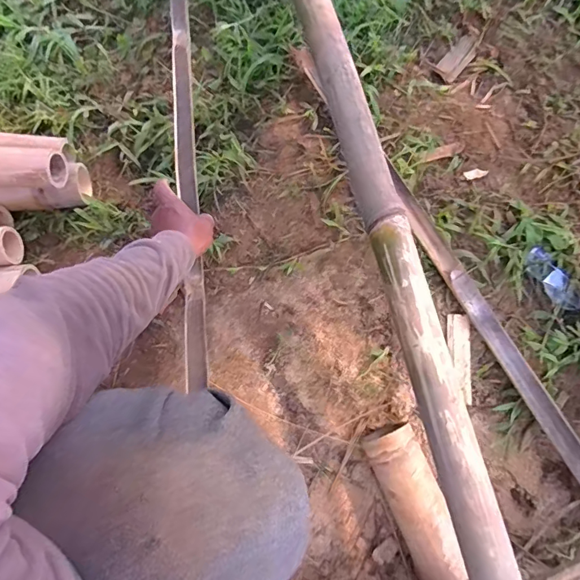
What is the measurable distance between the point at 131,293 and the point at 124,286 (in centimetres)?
1.0

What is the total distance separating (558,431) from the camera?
625mm

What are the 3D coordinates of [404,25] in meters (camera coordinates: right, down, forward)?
(0.212, -0.487, 0.795)

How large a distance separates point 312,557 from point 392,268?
40.9cm

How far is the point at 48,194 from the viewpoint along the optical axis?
0.660m

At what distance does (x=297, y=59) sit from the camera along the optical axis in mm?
763

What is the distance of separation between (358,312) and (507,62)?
57.0 centimetres

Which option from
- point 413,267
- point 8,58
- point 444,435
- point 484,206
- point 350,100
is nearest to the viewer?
point 444,435

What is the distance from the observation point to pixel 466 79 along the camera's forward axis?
2.637 feet

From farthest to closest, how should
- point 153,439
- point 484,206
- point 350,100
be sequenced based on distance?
point 484,206, point 350,100, point 153,439

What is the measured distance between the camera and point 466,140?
30.13 inches

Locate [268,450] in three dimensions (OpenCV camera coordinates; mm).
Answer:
(-13, 97, 259)

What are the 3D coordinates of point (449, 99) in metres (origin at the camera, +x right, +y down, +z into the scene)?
(0.293, -0.349, 0.790)

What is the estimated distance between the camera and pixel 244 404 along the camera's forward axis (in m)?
0.636

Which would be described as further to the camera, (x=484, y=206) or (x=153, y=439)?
(x=484, y=206)

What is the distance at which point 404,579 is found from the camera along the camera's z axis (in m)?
0.578

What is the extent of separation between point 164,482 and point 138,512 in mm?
18

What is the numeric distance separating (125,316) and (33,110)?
0.577 metres

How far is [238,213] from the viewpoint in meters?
0.715

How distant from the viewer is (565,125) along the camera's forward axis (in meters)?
0.787

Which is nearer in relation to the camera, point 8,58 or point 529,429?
point 529,429

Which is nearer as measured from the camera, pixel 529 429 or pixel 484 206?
pixel 529 429

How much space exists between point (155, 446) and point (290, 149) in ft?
2.050
